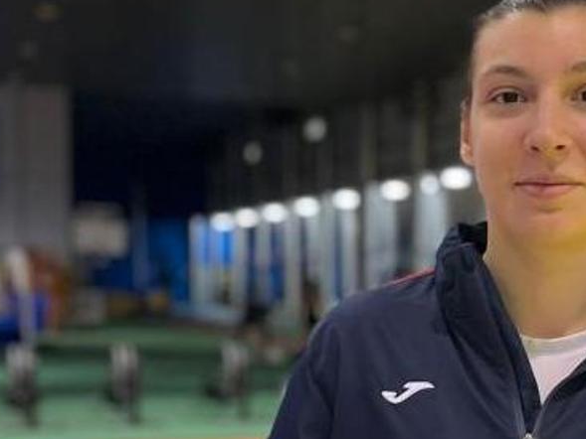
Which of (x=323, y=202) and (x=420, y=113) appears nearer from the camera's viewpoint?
(x=420, y=113)

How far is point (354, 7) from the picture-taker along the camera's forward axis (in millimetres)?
12750

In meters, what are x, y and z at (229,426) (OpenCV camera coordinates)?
(-0.44, 1.43, 7.34)

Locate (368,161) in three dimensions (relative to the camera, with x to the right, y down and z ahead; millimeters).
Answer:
(1416, -1089, 19575)

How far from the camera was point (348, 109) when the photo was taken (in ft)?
66.9

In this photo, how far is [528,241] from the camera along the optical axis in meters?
1.07

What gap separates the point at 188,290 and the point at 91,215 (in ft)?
19.7

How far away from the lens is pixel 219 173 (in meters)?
31.2

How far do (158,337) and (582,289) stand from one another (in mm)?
17855

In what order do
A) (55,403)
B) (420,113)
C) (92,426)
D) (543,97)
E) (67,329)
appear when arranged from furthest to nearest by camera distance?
(67,329)
(420,113)
(55,403)
(92,426)
(543,97)

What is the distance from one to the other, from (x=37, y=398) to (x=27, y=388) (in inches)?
38.5

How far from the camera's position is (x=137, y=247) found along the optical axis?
33142 millimetres

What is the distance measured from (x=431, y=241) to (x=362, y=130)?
329 centimetres

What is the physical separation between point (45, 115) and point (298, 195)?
6.42 meters

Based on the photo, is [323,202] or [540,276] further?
[323,202]

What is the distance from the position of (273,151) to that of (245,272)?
4676 millimetres

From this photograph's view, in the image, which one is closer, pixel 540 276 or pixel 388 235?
pixel 540 276

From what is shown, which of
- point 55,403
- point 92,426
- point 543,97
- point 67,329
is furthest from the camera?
point 67,329

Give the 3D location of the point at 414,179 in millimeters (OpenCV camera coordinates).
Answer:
(2052, -681, 17630)

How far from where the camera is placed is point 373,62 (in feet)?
53.1

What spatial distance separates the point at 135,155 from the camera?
104 ft

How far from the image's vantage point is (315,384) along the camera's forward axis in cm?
112

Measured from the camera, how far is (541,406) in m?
1.08
